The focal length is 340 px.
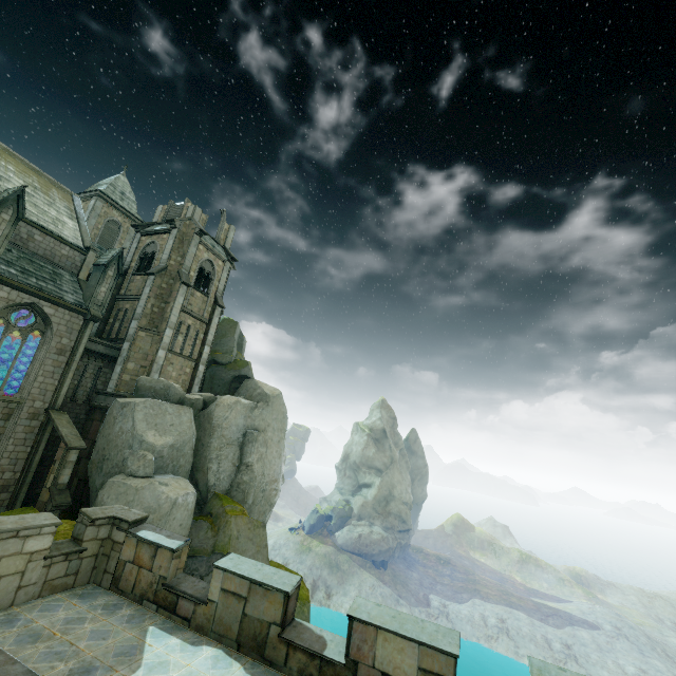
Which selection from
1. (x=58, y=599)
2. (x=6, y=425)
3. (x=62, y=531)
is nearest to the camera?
(x=58, y=599)

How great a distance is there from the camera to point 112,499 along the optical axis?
17609mm

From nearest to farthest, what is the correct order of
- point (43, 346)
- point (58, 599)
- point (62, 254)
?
point (58, 599) → point (43, 346) → point (62, 254)

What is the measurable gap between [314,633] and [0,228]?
77.9 feet

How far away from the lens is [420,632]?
708cm

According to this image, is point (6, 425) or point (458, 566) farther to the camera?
point (458, 566)

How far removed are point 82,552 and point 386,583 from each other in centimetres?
5396

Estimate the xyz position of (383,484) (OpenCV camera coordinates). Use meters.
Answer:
(8.78, 27.97, 64.62)

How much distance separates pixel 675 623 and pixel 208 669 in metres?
95.9

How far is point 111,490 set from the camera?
58.7ft

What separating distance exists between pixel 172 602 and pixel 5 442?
17.1 m

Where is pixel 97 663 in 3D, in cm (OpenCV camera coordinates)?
(-492, 667, 692)

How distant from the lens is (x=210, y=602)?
864cm

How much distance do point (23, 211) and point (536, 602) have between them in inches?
3036

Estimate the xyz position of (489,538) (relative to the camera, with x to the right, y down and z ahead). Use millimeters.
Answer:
(34642, 45746, 77250)

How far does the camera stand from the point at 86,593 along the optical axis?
9422 millimetres

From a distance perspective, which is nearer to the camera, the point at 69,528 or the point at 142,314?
the point at 69,528

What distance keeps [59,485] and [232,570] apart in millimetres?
15550

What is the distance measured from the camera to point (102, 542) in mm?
10273

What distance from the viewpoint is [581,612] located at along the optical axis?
2024 inches

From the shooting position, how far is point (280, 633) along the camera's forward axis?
7844 mm

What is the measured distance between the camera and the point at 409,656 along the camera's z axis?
6.88 m

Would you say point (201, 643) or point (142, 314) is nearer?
point (201, 643)
